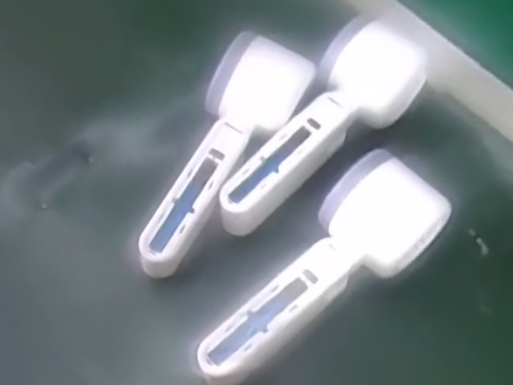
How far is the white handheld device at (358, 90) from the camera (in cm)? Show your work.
Endpoints: (393, 28), (236, 236)
Actual span ≈ 16.1 cm
Apparent span = √((393 - 236)² + (236 - 28)²) = 261 px
Focal length ≈ 700 px
Depth = focal length · actual span / apparent span = 700 · 16.1 / 261 = 43.2 cm
